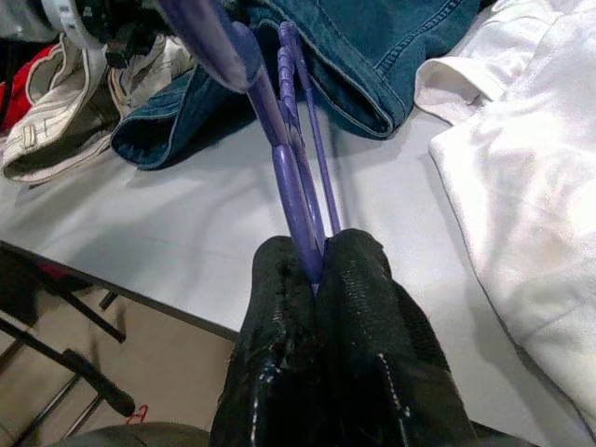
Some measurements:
Let me know the depth of point (361, 37).
Around 11.2 inches.
Check which of point (397, 85) and point (498, 359) is farther from the camera.
Point (397, 85).
How far are point (397, 85) and point (337, 297) from each other?
Around 9.9 inches.
Give me the range from the camera to point (143, 215).
Around 11.6 inches.
State how much farther from the camera point (136, 264) is than point (337, 297).
Around 7.3 inches.
What distance separates point (521, 292) from point (143, 215)?
Around 10.1 inches.
Guess how far point (521, 292) is from the lens.
Around 6.0 inches.
